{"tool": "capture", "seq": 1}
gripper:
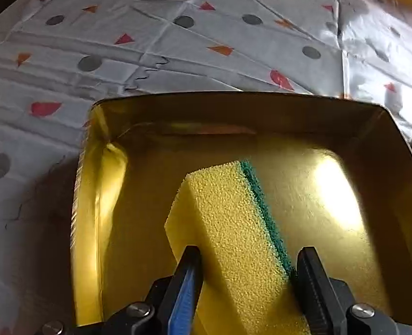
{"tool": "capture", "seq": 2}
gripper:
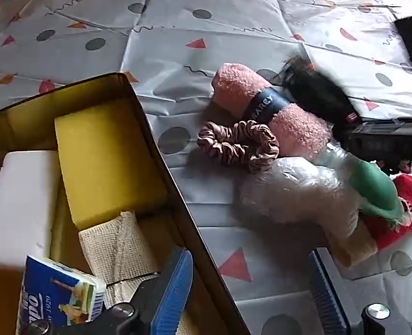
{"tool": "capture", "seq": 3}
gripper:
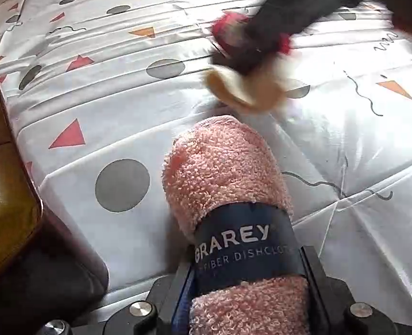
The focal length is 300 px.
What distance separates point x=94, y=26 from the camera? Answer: 0.294 m
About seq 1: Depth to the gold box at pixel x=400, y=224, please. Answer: 0.233 m
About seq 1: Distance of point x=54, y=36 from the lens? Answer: 0.339 m
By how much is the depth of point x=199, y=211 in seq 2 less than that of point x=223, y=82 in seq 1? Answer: 0.082 m
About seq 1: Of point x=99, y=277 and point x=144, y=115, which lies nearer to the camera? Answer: Point x=99, y=277
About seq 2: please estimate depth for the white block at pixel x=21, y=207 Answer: 0.190 m
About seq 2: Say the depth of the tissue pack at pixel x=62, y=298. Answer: 0.143 m
